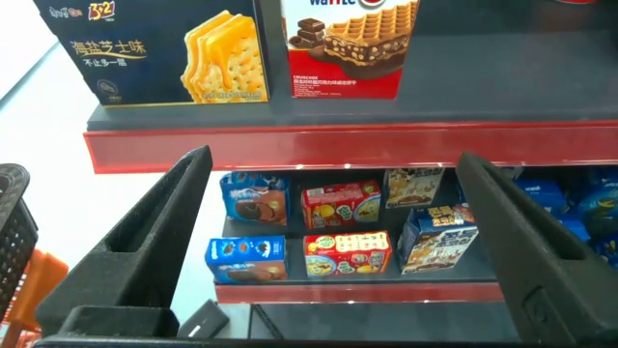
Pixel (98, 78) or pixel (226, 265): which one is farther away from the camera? pixel (226, 265)
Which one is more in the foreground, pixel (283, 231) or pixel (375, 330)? pixel (283, 231)
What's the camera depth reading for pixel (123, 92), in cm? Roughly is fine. 28
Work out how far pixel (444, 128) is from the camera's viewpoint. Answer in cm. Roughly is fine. 27
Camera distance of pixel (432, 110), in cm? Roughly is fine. 27
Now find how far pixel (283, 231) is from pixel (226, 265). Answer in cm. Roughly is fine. 14
